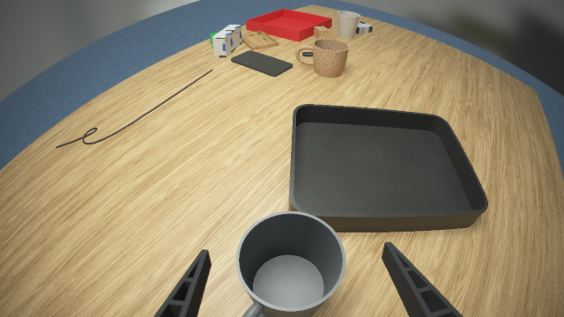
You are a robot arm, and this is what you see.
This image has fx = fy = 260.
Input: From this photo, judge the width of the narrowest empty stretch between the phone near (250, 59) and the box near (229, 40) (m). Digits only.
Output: 0.025
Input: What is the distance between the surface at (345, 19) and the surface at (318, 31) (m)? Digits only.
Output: 0.097
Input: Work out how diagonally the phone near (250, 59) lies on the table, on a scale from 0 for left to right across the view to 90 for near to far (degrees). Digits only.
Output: 39
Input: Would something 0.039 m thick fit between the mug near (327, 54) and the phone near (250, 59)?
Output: no
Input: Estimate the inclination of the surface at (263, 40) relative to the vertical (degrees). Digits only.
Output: 88
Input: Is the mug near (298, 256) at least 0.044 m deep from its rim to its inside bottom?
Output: yes
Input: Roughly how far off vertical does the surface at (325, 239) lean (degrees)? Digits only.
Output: 1
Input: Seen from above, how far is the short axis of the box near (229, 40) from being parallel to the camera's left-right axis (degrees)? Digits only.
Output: 15
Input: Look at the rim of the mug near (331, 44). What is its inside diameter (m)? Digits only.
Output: 0.078
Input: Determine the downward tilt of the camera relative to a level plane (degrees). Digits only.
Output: 46
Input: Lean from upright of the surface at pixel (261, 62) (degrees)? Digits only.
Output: 90
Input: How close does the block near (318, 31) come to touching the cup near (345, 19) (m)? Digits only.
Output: 0.051
